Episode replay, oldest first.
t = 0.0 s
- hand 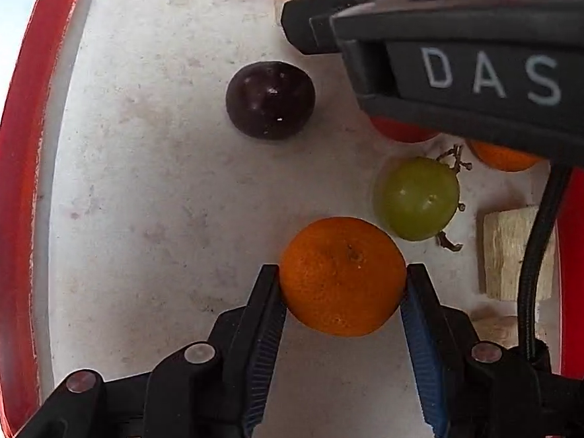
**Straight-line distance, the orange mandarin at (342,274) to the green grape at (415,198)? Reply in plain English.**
I get 3.9 centimeters.

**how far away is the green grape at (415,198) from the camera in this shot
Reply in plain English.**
It's 12.7 centimeters away.

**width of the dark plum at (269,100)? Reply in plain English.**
Around 2.8 centimeters, I'd say.

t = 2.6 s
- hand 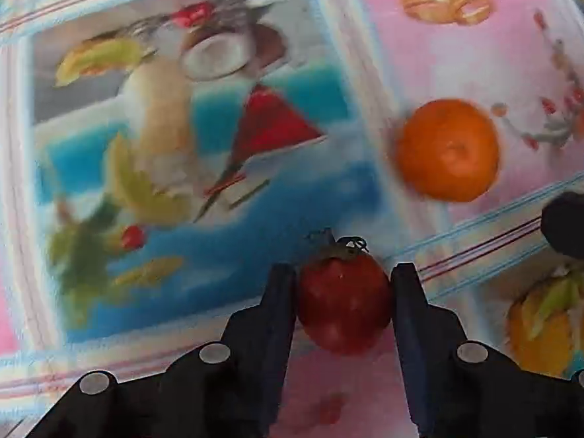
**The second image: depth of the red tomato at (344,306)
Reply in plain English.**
10.3 centimeters or so.

